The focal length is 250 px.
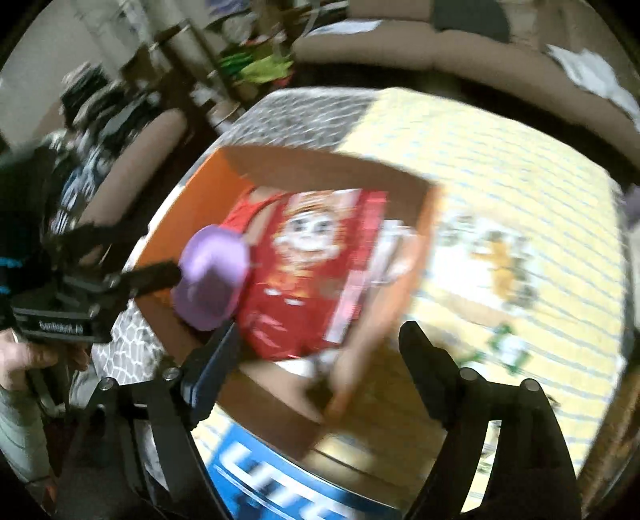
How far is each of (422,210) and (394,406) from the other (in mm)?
198

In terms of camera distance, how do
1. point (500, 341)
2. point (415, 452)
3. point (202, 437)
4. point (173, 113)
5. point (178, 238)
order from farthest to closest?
point (173, 113)
point (178, 238)
point (202, 437)
point (500, 341)
point (415, 452)

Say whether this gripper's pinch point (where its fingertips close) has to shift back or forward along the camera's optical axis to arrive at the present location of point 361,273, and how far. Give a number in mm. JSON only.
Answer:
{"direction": "forward", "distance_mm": 82}

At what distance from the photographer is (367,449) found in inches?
7.48

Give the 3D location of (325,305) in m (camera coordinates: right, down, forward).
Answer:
(0.007, 0.041, 0.215)

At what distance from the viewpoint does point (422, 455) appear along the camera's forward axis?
0.562 feet

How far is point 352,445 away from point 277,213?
279mm

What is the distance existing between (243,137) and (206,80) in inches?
44.83

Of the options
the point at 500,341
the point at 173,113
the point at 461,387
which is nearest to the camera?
the point at 461,387

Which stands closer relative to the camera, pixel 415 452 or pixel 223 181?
pixel 415 452

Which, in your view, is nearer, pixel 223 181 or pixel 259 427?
pixel 259 427

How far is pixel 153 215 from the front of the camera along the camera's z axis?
83.1cm

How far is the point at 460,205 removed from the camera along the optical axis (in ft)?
0.900

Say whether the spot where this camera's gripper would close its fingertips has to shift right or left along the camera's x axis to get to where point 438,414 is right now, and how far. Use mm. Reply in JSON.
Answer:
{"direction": "right", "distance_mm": 42}

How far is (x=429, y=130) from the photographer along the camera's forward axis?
346 mm

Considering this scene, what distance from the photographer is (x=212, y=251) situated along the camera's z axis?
312 millimetres

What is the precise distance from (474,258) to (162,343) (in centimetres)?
33.9

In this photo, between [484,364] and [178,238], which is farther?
[178,238]

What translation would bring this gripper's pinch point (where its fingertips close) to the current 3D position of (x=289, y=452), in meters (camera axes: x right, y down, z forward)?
(-0.020, 0.097, 0.002)

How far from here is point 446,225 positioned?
0.878 ft

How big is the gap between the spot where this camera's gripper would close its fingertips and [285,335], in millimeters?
104

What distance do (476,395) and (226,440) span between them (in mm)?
220

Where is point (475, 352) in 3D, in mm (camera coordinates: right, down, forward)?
(161, 96, 203)

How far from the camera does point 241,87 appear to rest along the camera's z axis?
1299 millimetres

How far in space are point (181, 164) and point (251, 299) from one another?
0.890 meters

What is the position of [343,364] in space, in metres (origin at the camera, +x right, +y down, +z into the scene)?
(0.026, 0.108, 0.235)

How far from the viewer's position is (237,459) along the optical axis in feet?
0.539
